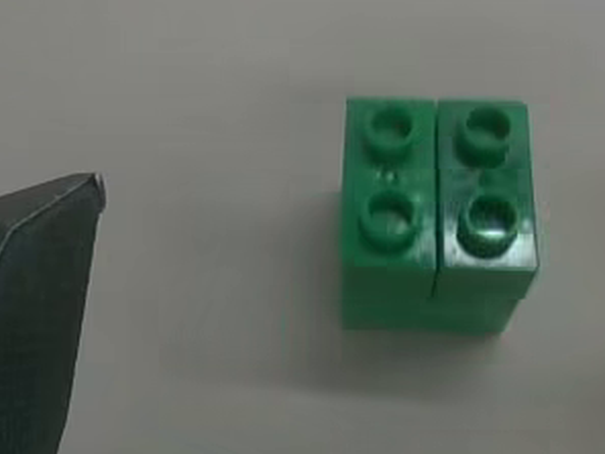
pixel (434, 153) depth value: 14.4 centimetres
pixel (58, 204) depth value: 8.6 centimetres
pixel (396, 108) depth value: 14.5 centimetres
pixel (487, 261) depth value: 13.5 centimetres
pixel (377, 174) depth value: 14.2 centimetres
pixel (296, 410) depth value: 15.6 centimetres
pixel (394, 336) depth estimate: 16.3 centimetres
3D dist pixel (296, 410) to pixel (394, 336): 2.4 centimetres
